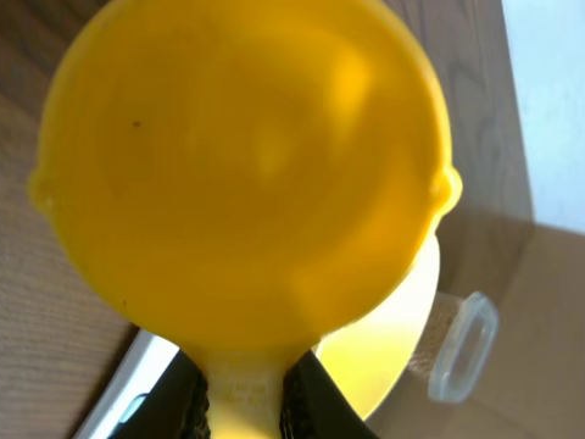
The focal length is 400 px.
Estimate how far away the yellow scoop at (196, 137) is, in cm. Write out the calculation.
Physical span ≈ 8.2 cm
Edge pixels: (75, 41), (387, 291)
Span in pixels = √((387 − 75)² + (291 − 41)²) = 400 px
Distance from the camera = focal length × physical span ÷ span in pixels = 400 × 8.2 ÷ 400 = 8.2 cm
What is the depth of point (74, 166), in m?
0.077
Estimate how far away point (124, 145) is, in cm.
8.1
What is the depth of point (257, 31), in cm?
7.6
